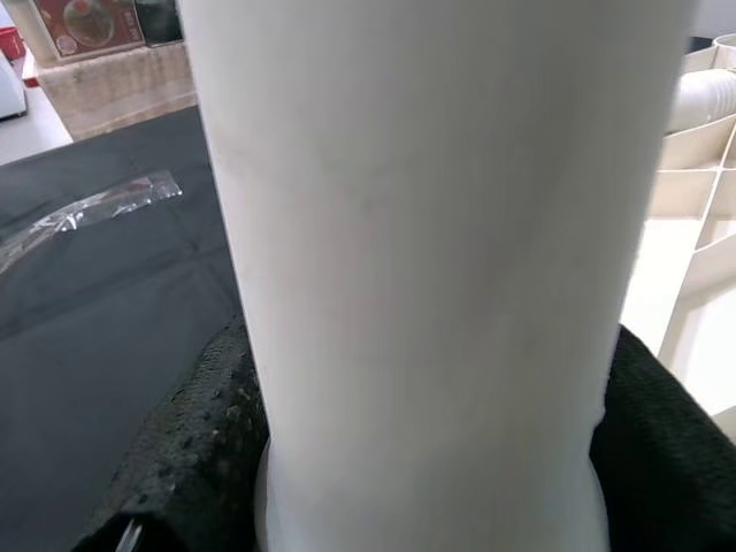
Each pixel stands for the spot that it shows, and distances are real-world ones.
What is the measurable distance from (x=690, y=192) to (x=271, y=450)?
0.31m

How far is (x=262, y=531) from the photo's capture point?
0.204ft

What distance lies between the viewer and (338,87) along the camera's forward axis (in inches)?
1.77

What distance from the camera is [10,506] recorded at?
0.21 meters

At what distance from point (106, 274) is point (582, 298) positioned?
1.165ft

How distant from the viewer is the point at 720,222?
0.855 feet

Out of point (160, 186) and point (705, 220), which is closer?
point (705, 220)

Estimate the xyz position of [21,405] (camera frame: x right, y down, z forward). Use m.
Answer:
(-0.193, 0.073, 0.256)

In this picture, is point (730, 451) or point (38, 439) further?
point (38, 439)

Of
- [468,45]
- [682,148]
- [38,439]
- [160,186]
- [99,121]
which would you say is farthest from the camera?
[99,121]

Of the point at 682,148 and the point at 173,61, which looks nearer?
the point at 682,148

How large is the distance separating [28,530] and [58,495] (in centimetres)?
1.6

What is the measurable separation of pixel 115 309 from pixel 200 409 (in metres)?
0.29

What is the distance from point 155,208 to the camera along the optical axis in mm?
399

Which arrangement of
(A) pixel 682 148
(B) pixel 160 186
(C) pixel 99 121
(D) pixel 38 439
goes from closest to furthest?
1. (D) pixel 38 439
2. (A) pixel 682 148
3. (B) pixel 160 186
4. (C) pixel 99 121

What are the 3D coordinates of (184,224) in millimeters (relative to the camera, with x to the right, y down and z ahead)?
(-148, -40, 372)

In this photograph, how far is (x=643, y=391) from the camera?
0.06 metres

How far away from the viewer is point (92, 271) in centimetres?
34.2

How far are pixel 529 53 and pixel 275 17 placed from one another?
0.079ft

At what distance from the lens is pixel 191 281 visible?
0.32 meters

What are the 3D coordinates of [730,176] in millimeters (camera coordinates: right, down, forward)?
(219, -59, 277)

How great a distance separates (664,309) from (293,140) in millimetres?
239

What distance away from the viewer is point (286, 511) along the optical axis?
0.201 ft
